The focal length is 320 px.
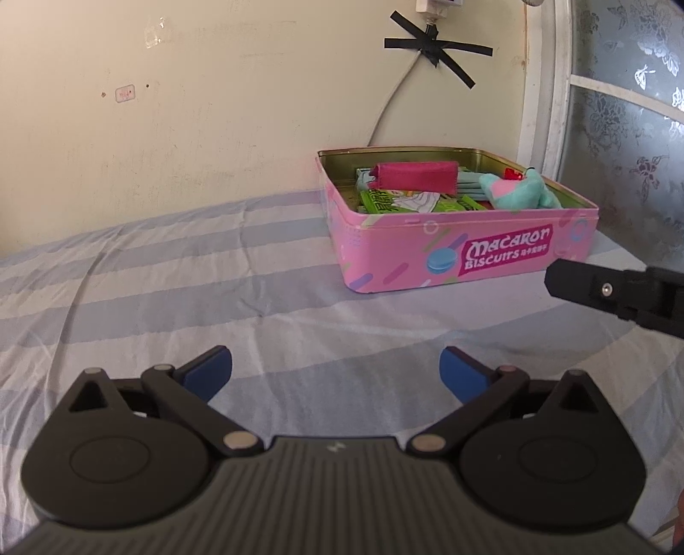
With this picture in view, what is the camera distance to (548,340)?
21.2cm

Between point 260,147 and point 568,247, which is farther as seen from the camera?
point 260,147

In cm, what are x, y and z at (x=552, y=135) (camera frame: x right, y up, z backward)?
(46.2, 29.9, -51.2)

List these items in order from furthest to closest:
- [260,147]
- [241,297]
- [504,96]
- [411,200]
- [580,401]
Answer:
[504,96] → [260,147] → [411,200] → [241,297] → [580,401]

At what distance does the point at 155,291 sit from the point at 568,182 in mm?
754

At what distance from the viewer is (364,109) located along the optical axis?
0.471 metres

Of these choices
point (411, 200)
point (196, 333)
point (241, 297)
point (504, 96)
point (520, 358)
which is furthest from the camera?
point (504, 96)

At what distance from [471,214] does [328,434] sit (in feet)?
0.641

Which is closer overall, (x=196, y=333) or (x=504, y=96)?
(x=196, y=333)

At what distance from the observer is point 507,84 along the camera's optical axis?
1.614ft

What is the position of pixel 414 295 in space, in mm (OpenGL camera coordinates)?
(68, -16, -267)

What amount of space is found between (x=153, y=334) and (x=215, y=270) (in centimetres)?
9.8

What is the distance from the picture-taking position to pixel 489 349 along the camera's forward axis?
0.212 metres

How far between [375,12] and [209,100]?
0.297 m

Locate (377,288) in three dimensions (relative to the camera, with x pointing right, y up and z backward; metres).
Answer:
(0.036, -0.010, -0.266)

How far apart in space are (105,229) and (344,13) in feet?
1.702

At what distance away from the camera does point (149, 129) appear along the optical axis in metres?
0.389

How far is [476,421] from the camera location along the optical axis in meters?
0.064

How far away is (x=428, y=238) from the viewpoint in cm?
24.5

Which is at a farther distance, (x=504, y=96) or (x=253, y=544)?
(x=504, y=96)

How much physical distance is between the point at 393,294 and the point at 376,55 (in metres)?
0.401

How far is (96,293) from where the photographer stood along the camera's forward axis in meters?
0.278

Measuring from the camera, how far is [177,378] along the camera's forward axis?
0.091 meters
